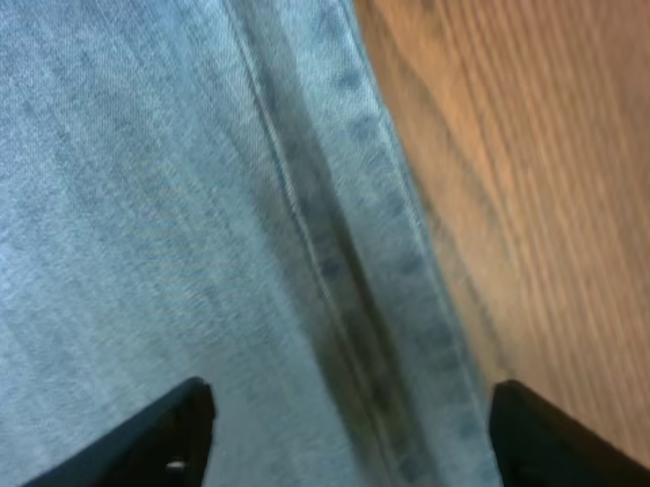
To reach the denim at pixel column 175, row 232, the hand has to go left.
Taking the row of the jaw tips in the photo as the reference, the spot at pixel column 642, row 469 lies below it.
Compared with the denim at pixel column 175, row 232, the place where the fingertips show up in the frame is lower.
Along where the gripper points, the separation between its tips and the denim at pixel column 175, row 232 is 67 millimetres.
